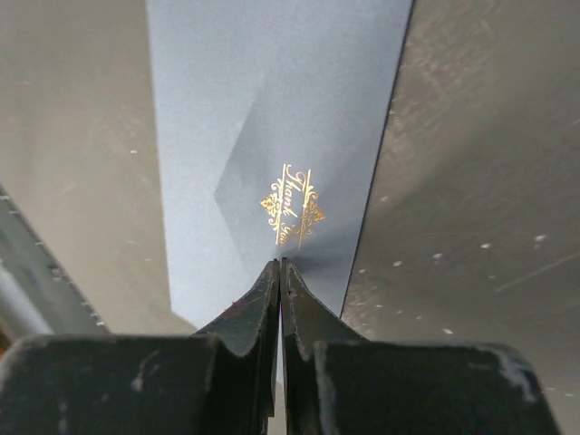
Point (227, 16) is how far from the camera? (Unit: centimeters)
13.0
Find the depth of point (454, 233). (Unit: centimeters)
11.6
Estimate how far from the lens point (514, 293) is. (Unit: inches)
4.4
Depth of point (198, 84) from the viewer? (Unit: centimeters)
15.0
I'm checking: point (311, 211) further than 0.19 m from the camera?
no
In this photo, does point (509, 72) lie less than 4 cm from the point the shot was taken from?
no
